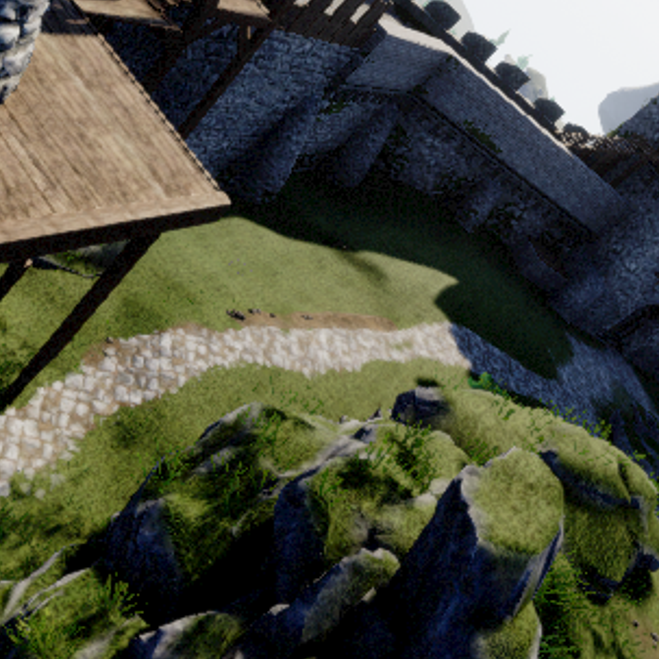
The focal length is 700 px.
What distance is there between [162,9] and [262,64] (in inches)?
295

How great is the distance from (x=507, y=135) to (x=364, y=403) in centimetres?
2123

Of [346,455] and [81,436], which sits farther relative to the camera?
[81,436]

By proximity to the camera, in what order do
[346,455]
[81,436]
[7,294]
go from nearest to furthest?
[346,455], [81,436], [7,294]

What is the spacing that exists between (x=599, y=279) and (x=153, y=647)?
37.9 meters

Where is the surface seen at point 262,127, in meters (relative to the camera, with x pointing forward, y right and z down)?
(26.92, -2.70, -8.15)

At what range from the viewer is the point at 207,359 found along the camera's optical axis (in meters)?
18.2

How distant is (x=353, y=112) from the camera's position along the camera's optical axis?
1271 inches

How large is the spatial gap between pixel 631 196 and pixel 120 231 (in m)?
39.3

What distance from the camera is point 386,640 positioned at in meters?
9.18

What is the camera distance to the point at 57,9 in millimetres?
12176

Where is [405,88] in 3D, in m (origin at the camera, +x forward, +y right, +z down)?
(32.63, 3.68, -11.80)

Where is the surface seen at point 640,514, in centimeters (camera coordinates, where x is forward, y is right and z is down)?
(1785, 763, 442)

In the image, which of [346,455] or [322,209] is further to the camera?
[322,209]

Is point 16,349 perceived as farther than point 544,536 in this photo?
Yes

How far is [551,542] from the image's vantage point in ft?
31.7

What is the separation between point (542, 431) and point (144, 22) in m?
13.5

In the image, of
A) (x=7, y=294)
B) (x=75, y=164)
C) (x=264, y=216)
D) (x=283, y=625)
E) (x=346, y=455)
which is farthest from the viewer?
(x=264, y=216)

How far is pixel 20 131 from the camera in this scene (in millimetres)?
9578

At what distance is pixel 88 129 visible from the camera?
35.1 feet

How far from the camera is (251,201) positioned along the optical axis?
96.1 ft

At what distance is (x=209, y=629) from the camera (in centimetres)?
947

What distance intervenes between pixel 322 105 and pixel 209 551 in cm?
2253
